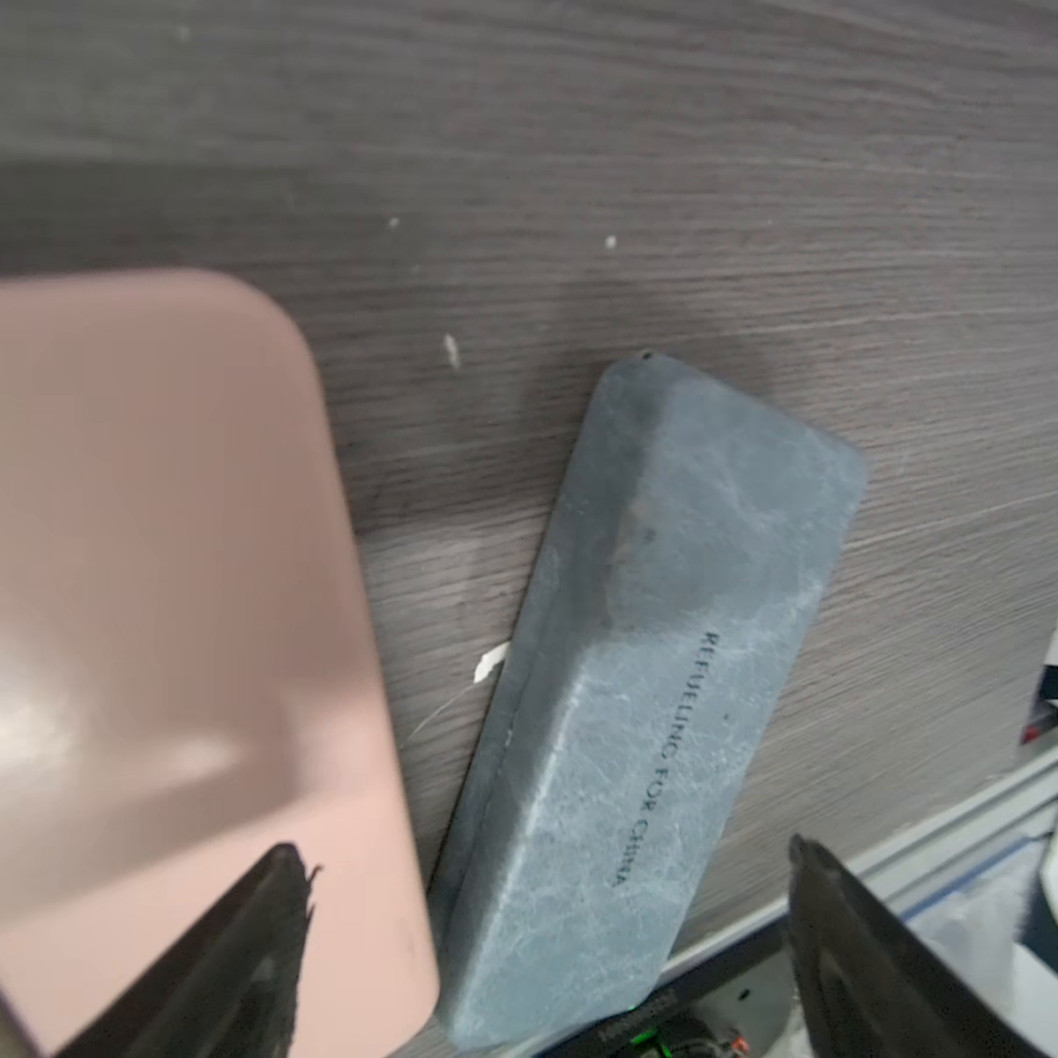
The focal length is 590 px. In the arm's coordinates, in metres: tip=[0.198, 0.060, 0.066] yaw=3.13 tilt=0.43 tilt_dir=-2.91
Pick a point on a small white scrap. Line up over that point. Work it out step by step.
Small white scrap: pixel (494, 655)
Spot straight below the gripper: (473, 672)
Gap right in the image ≈ 0.006 m
Gap up in the image ≈ 0.003 m
Image right, in the arm's axes = (cos(yaw), sin(yaw)) = (cos(3.13), sin(3.13)) = (-1.000, 0.012)
Image up, in the arm's axes = (-sin(yaw), cos(yaw)) = (-0.012, -1.000)
Move = gap right · image right + gap up · image up = 0.006 · (-1.000, 0.012) + 0.003 · (-0.012, -1.000) = (-0.006, -0.003) m
Target = tip + move = (0.198, 0.060) + (-0.006, -0.003) = (0.192, 0.057) m
Distance to move = √((-0.006)² + (-0.003)²) = 0.007 m
Lined up to begin with (within 0.02 m)? 0.007 < 0.02, so yes
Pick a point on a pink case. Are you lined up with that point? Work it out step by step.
Pink case: pixel (58, 604)
Spot straight below the gripper: (473, 672)
Gap right in the image ≈ -0.061 m
Gap up in the image ≈ 0.046 m
Image right, in the arm's axes = (cos(yaw), sin(yaw)) = (cos(3.13), sin(3.13)) = (-1.000, 0.012)
Image up, in the arm's axes = (-sin(yaw), cos(yaw)) = (-0.012, -1.000)
Move = gap right · image right + gap up · image up = -0.061 · (-1.000, 0.012) + 0.046 · (-0.012, -1.000) = (0.060, -0.047) m
Target = tip + move = (0.198, 0.060) + (0.060, -0.047) = (0.258, 0.013) m
Distance to move = √(0.060² + (-0.047)²) = 0.076 m
Lined up (within 0.02 m)? 0.076 ≥ 0.02, so no
